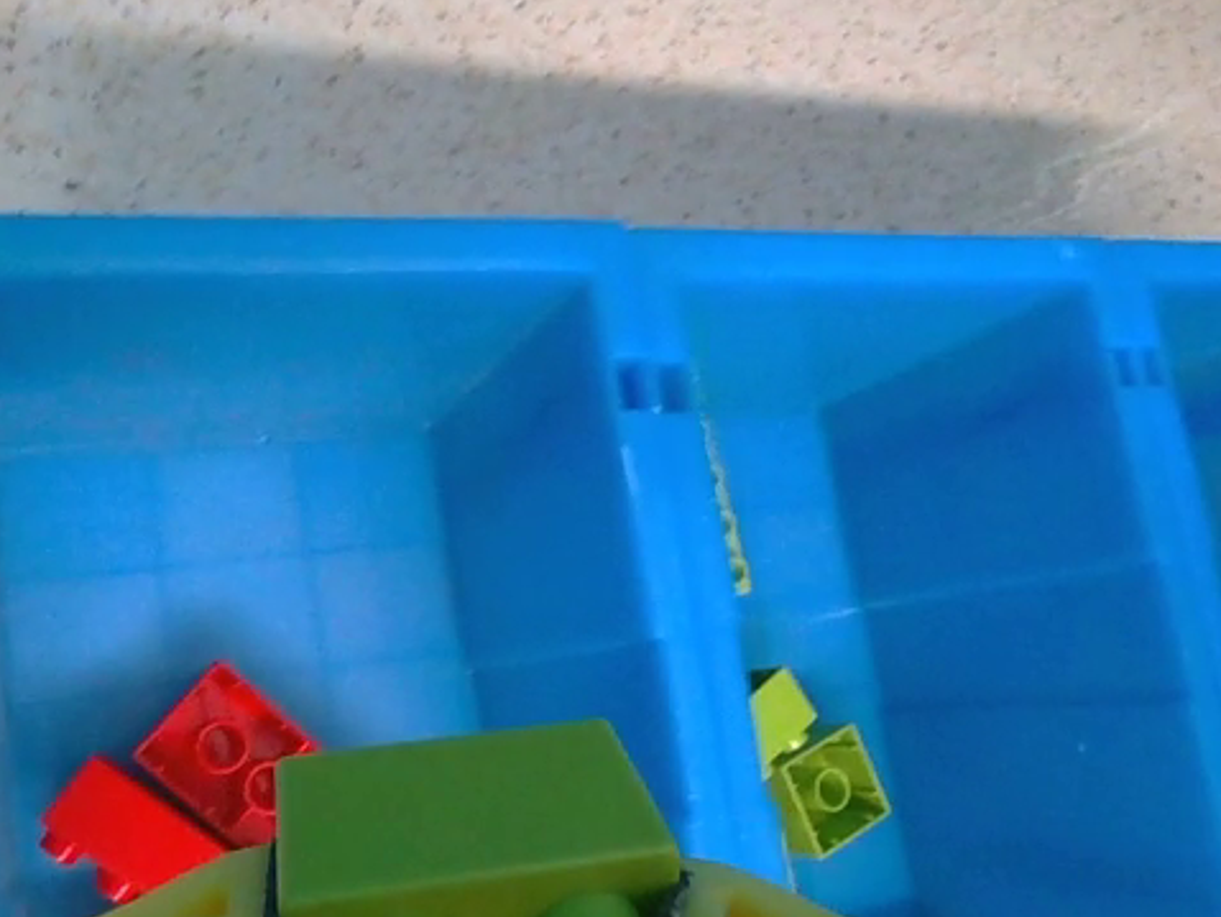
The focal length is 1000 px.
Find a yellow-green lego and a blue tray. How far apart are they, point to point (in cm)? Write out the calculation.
Yellow-green lego: at (826, 785), depth ≈ 31.6 cm
Blue tray: at (381, 466), depth ≈ 29.9 cm
Gap in the image plane ≈ 17.2 cm
Depth gap = 31.6 - 29.9 = 1.7 cm
Straight-line distance = √(gap in the image plane² + depth gap²) = √(17.2² + 1.7²) = 17.3 cm
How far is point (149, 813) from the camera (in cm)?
23.2
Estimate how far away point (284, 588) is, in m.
0.284
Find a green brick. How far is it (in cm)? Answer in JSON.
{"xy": [473, 887], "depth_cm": 7.5}
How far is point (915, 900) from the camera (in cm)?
33.9
